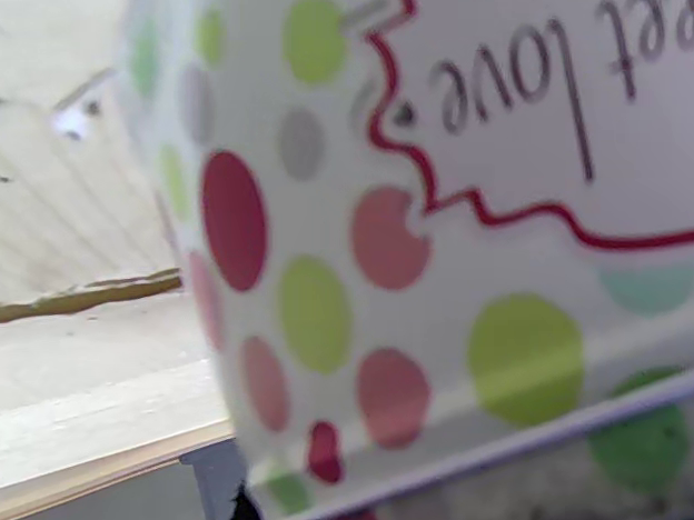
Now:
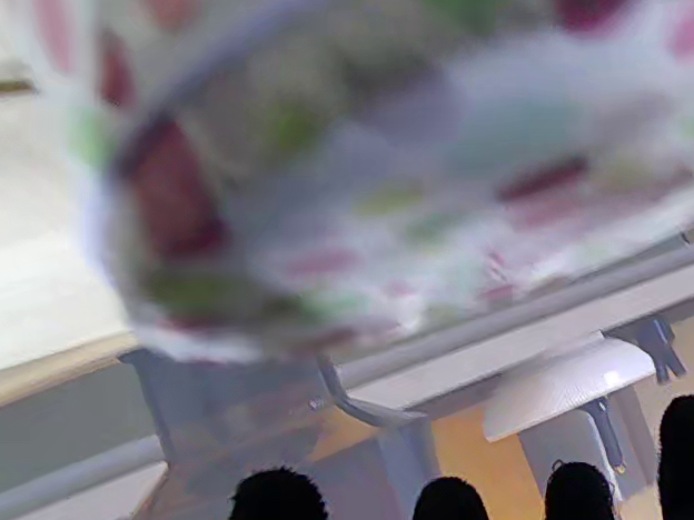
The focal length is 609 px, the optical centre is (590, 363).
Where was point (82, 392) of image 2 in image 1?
[143, 492]
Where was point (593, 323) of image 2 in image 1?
hidden
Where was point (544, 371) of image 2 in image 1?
hidden
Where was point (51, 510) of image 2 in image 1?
out of view
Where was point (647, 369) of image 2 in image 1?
hidden
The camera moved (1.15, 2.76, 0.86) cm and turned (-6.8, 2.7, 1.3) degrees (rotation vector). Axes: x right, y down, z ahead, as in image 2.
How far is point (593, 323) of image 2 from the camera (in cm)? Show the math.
In image 1: hidden, so can't triangulate
Depth by eye ≈ 50.4 cm
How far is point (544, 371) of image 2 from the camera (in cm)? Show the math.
In image 1: hidden, so can't triangulate
Depth by eye ≈ 48.3 cm
